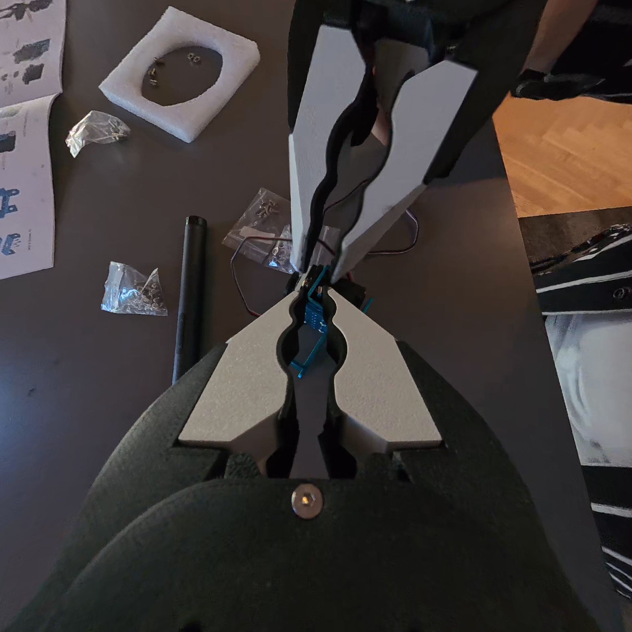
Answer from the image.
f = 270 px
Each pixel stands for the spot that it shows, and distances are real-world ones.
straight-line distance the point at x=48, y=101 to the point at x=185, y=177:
18.1cm
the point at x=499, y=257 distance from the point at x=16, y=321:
39.9cm
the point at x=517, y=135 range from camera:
136.7cm
